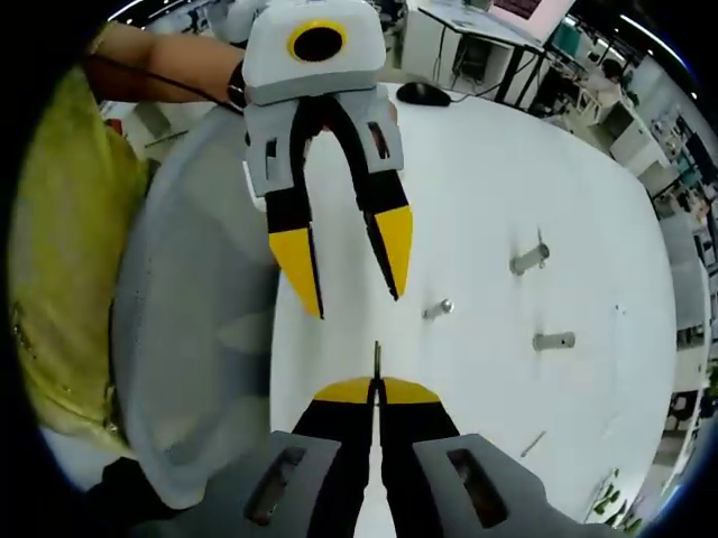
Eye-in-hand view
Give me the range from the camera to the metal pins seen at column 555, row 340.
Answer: Approx. 0.211 meters.
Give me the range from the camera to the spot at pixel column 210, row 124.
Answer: Approx. 0.184 meters.
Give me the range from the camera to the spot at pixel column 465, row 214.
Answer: Approx. 0.302 meters.
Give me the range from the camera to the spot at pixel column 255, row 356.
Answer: Approx. 0.262 meters.
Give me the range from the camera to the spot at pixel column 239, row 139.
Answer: Approx. 0.233 meters.
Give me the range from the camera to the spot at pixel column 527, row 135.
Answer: Approx. 0.370 meters.
